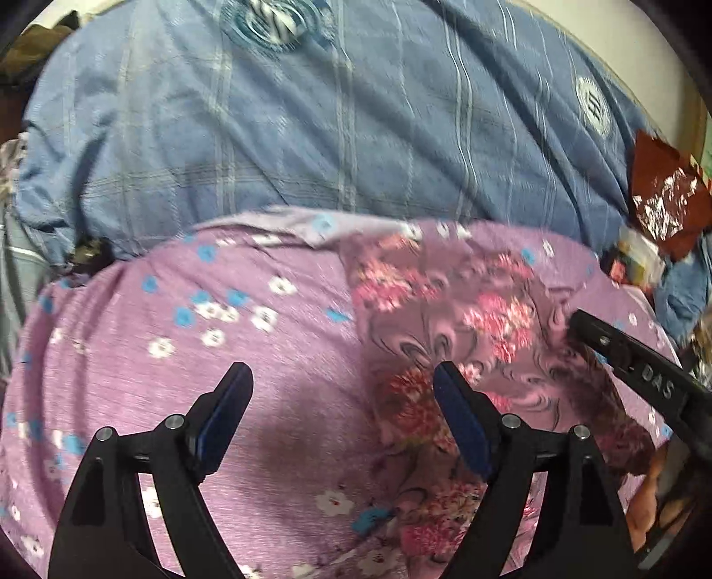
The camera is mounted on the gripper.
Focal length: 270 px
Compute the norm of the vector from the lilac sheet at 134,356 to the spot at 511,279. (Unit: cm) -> Looks like 33.8 centimeters.
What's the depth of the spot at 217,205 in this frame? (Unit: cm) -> Approximately 26.5 centimeters.
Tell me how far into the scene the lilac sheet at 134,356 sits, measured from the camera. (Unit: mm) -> Depth: 173 millimeters.
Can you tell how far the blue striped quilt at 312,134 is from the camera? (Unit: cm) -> Roughly 24.7 centimeters.
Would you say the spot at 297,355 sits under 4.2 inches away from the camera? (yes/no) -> no
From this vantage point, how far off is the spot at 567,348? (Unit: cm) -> Roughly 15.6 centimeters from the viewpoint.
